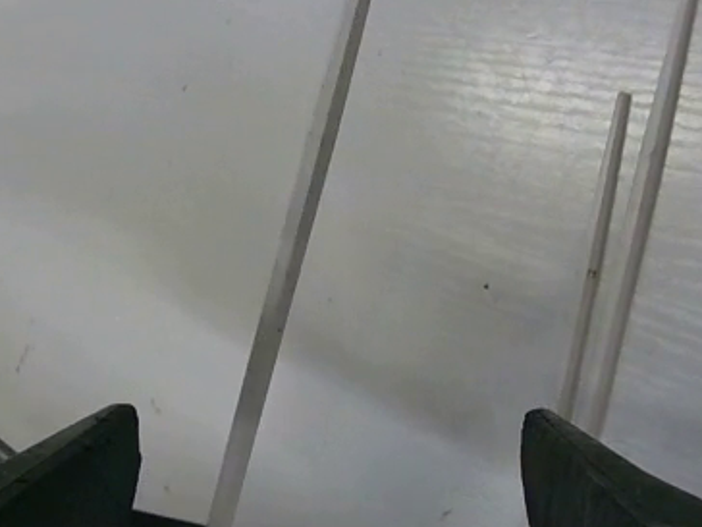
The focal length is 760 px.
Q1. Please report the distance between the lens and the spot at (458, 458). Answer in millimeters.
A1. It's roughly 254 mm from the lens.

Q2. Please report the distance between the lens and the spot at (346, 41). Answer in millimeters.
A2. It's roughly 274 mm from the lens.

Q3. Please report the distance between the lens and the spot at (51, 27). Answer in millimeters.
A3. It's roughly 394 mm from the lens.

Q4. Please report the distance between the lens and the spot at (620, 483). Answer in millimeters.
A4. It's roughly 100 mm from the lens.

